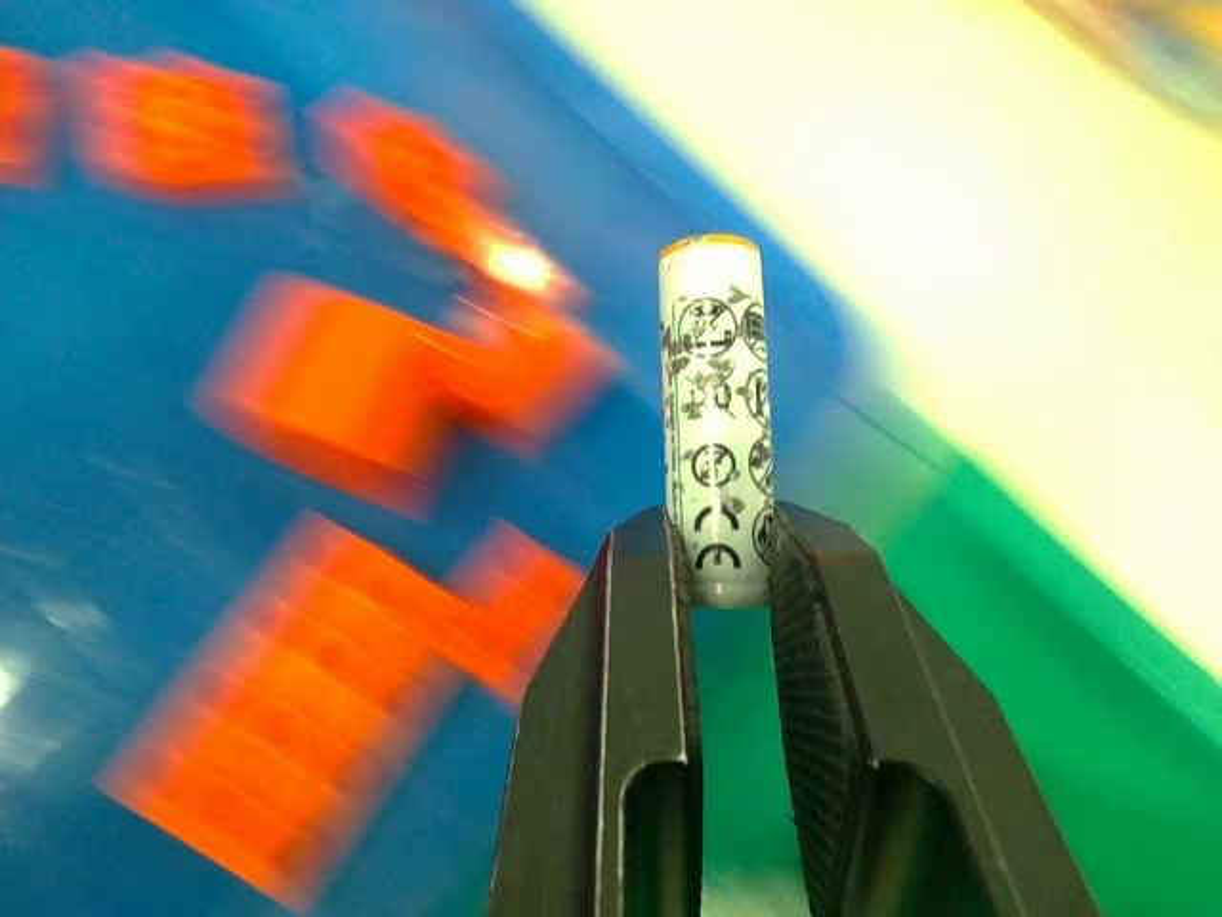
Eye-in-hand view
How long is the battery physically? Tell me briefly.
I'd say 4.9 cm.
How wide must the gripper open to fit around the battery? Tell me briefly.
1.4 cm, roughly.
